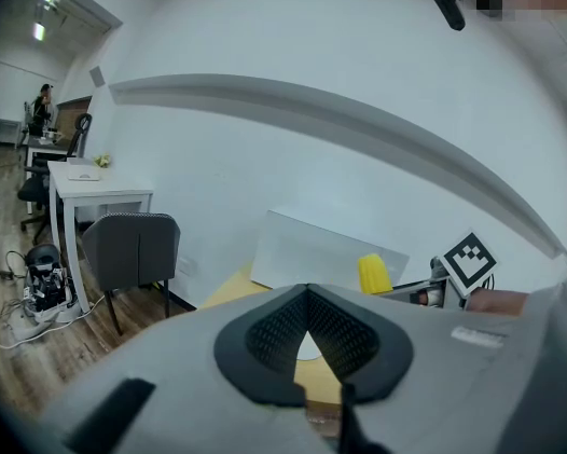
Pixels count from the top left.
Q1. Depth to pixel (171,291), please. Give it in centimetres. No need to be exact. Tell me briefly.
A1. About 110 centimeters.

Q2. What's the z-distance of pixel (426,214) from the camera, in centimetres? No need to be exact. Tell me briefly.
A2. I'd estimate 64 centimeters.

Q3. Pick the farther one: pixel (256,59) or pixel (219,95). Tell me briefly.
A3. Pixel (219,95), I'd say.

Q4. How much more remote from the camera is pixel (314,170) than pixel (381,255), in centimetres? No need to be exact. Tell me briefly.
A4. I'd say 30 centimeters.

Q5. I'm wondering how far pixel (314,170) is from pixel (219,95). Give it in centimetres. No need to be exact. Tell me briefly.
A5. I get 72 centimeters.

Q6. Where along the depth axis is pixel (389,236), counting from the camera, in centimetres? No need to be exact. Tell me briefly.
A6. I'd estimate 70 centimeters.

